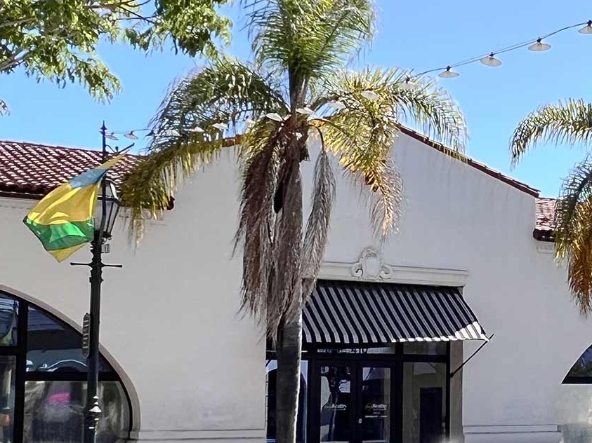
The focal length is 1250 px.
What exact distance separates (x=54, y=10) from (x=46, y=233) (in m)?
3.56

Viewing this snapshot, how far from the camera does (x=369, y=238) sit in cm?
2185

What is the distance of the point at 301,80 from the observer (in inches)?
691

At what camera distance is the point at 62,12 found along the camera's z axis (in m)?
14.9

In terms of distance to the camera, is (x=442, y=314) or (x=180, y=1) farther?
(x=442, y=314)

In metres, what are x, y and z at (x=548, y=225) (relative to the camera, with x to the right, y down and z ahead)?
(4.93, 0.08, 24.08)

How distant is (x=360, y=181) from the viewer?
21.7 metres

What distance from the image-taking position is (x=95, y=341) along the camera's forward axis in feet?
54.8

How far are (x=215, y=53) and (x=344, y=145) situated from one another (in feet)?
7.23

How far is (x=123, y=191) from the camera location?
1750 cm

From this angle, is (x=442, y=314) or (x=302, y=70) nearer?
(x=302, y=70)

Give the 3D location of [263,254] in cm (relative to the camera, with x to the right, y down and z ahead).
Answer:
(-43, 45, 1742)

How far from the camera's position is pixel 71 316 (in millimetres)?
19960

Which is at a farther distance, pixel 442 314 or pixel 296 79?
pixel 442 314

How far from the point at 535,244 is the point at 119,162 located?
8.69 m

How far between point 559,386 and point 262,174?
8.95 m

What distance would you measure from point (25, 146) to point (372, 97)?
24.2 ft

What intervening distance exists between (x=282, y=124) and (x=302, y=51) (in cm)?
107

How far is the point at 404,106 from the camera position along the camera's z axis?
58.2ft

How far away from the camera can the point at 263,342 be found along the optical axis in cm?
2095

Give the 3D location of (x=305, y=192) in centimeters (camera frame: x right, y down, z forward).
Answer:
(18, -51, 2184)
